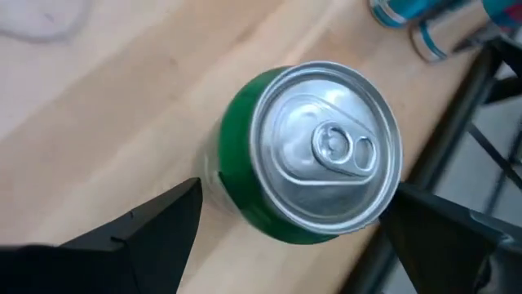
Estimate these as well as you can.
Input: The dark frame bar at pixel [457, 98] sideways from the fingers: how far? Round it.
Output: With respect to the gripper tips, the lateral displacement of the dark frame bar at pixel [457, 98] is 0.20 m to the right.
Input: How far is it from the fingertips to the green soda can at pixel [306, 155]? Round it.
Output: The straight-line distance between the gripper tips and the green soda can at pixel [306, 155] is 0.03 m.
Input: How far ahead along the tool axis is the dark frame bar at pixel [457, 98] from the TCP? Round it.
Output: The along-axis distance from the fingertips to the dark frame bar at pixel [457, 98] works out to 0.19 m.
